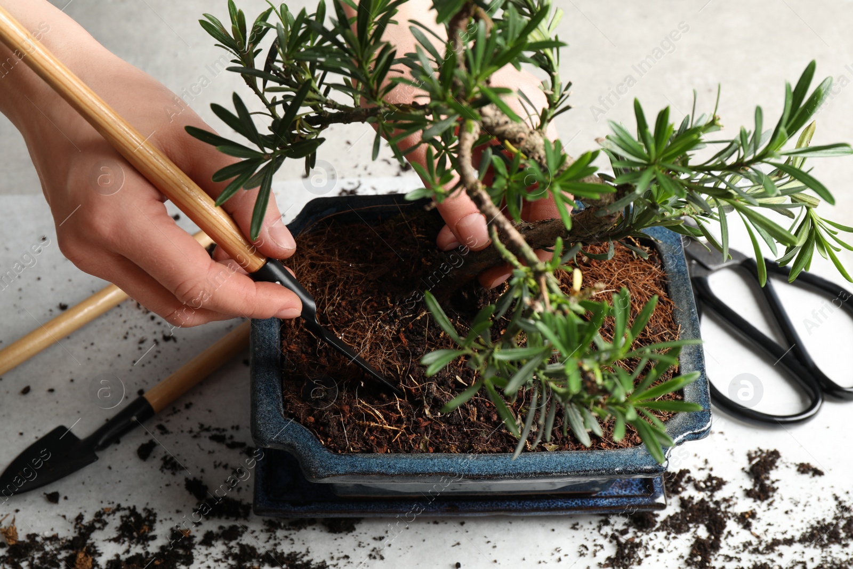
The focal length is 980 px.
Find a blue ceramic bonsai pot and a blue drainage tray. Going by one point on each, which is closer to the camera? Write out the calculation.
Blue ceramic bonsai pot: at (442, 464), depth ≈ 41.8 cm
Blue drainage tray: at (329, 503), depth ≈ 48.4 cm
Comparison: 41.8 < 48.4
Closer to the camera: blue ceramic bonsai pot
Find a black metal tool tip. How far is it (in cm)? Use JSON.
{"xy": [312, 321], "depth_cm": 43.3}
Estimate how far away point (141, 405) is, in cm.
52.3
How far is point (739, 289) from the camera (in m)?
0.573
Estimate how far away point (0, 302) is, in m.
0.568
